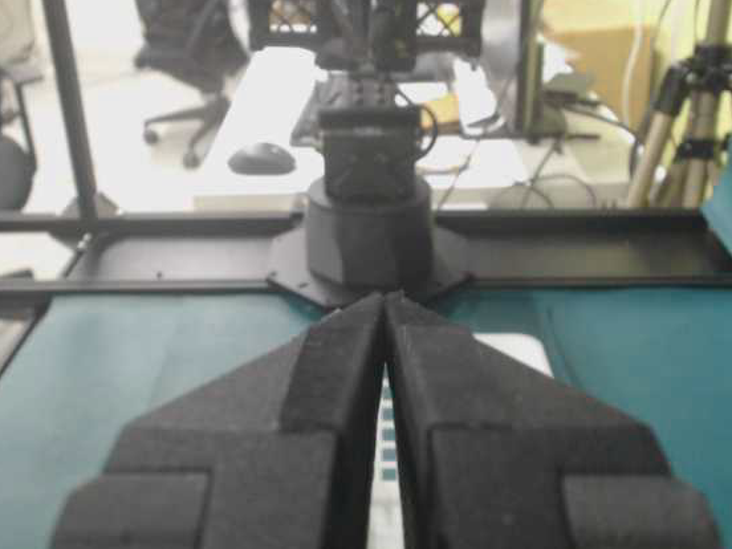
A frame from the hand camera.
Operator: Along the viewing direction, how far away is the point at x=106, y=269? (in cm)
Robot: 85.8 centimeters
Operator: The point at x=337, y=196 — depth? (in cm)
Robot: 79.2 centimeters
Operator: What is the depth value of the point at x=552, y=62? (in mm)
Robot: 1668 millimeters
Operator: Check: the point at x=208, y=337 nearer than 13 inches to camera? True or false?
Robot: false
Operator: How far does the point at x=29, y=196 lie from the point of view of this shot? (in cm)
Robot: 173.8 centimeters
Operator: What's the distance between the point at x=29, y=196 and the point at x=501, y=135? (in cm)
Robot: 97.3 centimeters
